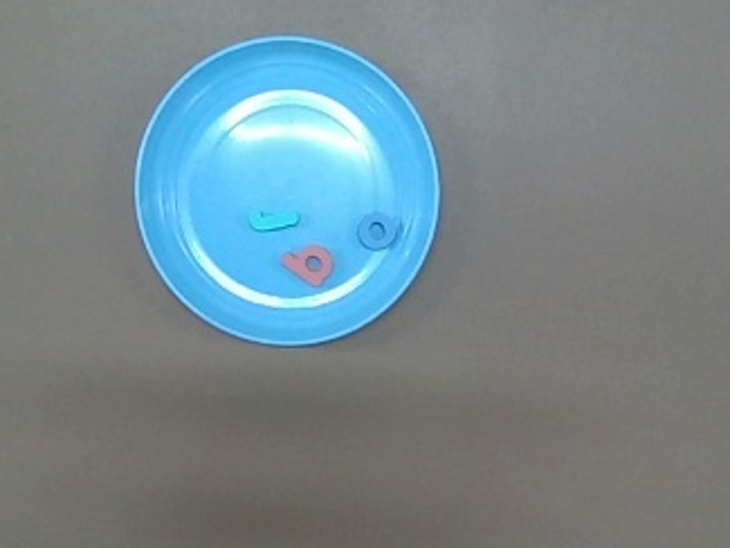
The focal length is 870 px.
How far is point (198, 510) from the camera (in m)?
0.630
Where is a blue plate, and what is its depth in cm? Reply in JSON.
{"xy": [205, 245], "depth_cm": 58.6}
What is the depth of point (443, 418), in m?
0.618
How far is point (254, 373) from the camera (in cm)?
61.1
